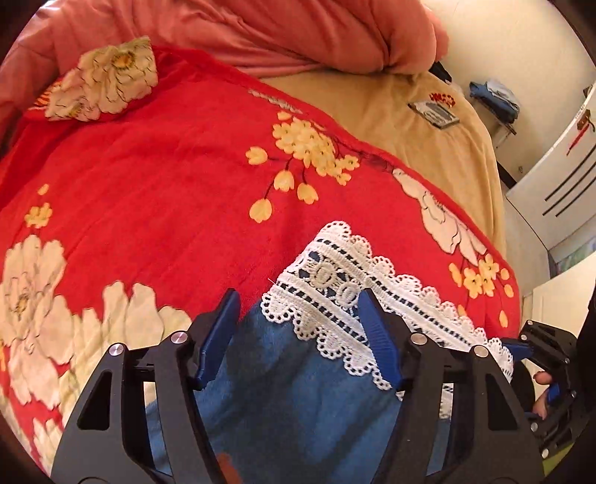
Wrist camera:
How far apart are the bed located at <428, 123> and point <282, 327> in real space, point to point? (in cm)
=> 38.5 cm
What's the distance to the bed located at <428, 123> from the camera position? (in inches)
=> 12.1 in
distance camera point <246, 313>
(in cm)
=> 11.6 cm
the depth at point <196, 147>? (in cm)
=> 16.9 cm
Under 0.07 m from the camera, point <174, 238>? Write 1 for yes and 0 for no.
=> 0
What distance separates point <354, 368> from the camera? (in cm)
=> 10.6 cm
